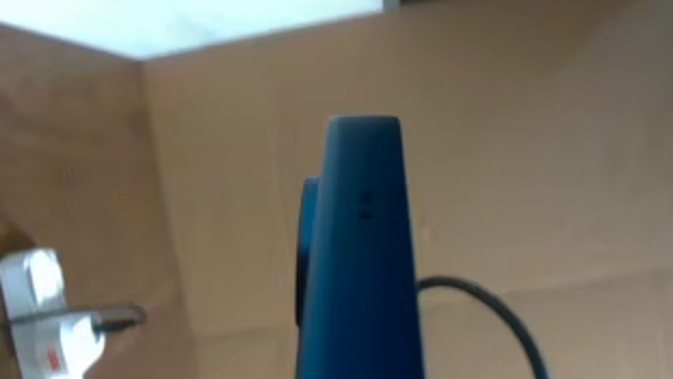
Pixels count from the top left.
the point at (345, 321) distance from lens (millimeters): 84
the point at (340, 250)/the point at (185, 258) closer to camera: point at (340, 250)
the point at (78, 131) camera range (millimeters): 783
